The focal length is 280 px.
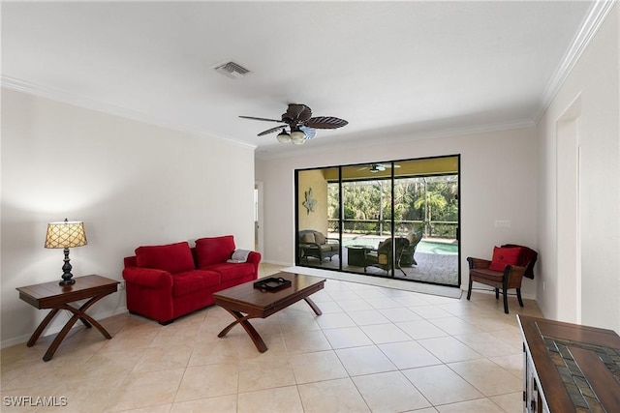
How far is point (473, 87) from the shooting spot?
10.2ft

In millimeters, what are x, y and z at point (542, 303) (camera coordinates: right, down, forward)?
(3116, 1296, 3729)

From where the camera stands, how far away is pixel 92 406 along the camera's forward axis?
2.01 meters

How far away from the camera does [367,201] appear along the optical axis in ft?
19.5

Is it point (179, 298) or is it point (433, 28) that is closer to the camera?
point (433, 28)

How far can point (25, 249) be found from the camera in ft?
9.76

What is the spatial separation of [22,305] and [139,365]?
1588 mm

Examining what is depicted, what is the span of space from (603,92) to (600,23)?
18.4 inches

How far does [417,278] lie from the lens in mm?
5348

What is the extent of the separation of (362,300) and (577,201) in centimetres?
283

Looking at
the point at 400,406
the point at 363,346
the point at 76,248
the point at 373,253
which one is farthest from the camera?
the point at 373,253

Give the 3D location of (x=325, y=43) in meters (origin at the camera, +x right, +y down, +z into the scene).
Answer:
(0.13, -1.31, 2.23)

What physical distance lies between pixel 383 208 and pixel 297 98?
126 inches

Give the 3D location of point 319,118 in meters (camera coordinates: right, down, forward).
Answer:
(0.11, -1.01, 3.19)

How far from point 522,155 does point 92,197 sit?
614cm

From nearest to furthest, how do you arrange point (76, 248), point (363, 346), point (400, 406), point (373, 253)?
point (400, 406) → point (363, 346) → point (76, 248) → point (373, 253)

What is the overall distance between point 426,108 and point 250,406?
3.86 metres

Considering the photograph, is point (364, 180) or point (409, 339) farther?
point (364, 180)

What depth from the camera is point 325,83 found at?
2.96 metres

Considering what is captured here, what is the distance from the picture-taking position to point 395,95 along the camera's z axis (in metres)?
3.31

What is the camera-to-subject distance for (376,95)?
3299mm

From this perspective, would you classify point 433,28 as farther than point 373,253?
No

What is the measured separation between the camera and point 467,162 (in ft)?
15.6
